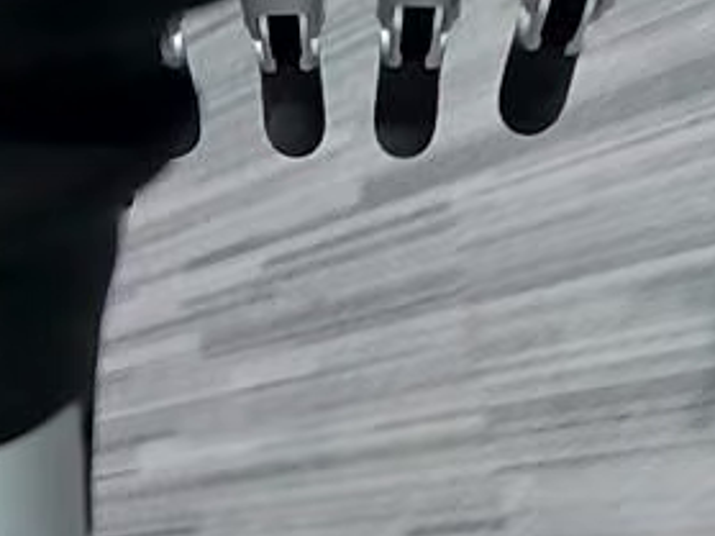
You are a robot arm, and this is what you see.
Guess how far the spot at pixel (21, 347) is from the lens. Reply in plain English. Along the camera's viewing axis, the spot at pixel (21, 347) is 6.3 centimetres out.
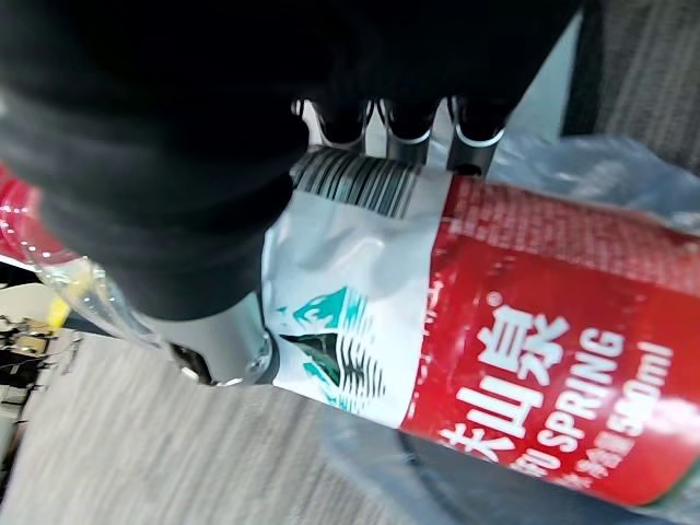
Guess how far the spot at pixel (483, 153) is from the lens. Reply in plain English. Along the camera's viewing axis, the spot at pixel (483, 153) is 12.2 centimetres out.
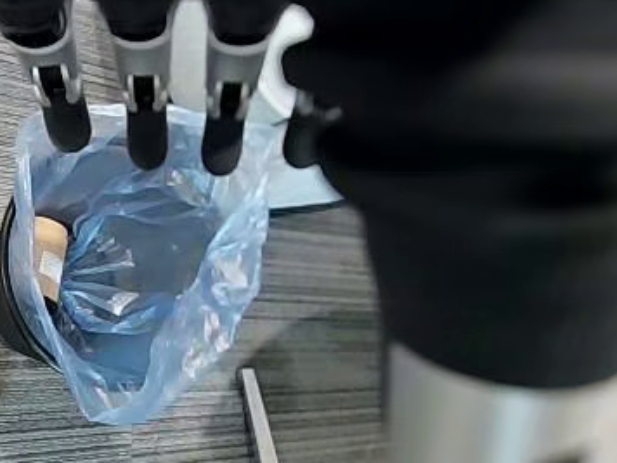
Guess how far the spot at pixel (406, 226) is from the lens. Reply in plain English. Along the camera's viewing axis, the spot at pixel (406, 226) is 6.3 centimetres out.
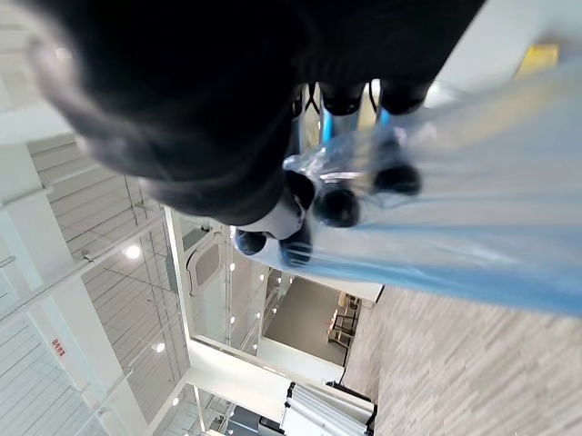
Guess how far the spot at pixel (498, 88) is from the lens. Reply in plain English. Along the camera's viewing axis, the spot at pixel (498, 88) is 9.7 centimetres out.
